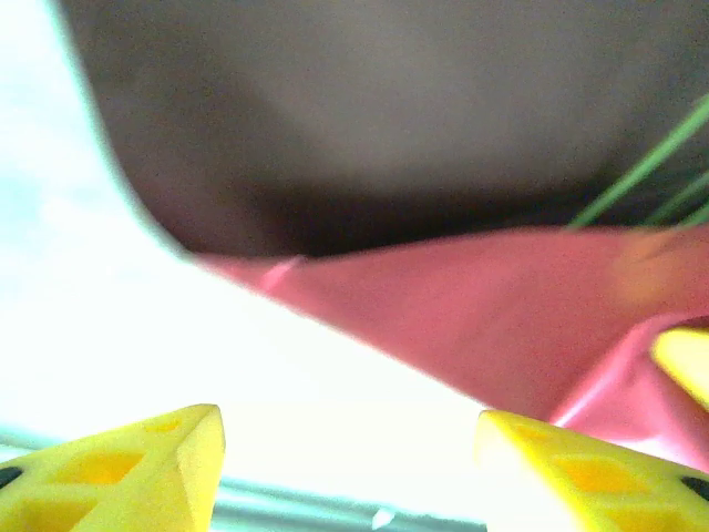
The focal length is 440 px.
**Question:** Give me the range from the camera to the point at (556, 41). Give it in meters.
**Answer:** 0.167 meters

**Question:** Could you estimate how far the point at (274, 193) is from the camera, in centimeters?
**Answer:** 16.0 centimeters

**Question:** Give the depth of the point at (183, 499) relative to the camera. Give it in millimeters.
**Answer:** 73 millimeters

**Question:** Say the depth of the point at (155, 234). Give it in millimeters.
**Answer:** 153 millimeters

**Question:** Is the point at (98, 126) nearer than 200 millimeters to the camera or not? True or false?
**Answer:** true

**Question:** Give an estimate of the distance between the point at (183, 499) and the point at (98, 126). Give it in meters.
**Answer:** 0.113 meters

